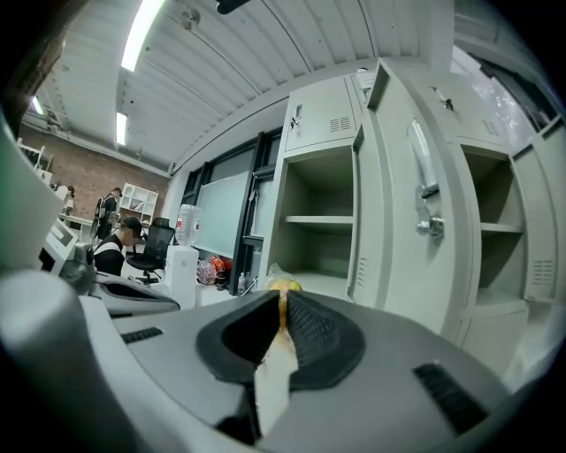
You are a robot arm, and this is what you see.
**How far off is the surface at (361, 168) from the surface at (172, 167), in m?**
about 4.710 meters

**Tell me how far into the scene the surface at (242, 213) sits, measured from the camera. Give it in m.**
about 1.507 meters

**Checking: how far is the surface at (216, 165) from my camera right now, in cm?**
about 252.4 centimeters

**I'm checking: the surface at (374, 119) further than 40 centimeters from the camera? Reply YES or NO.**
NO

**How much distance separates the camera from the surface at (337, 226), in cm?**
about 45.1 centimeters

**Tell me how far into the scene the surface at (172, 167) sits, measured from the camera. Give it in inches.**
about 122.9 inches

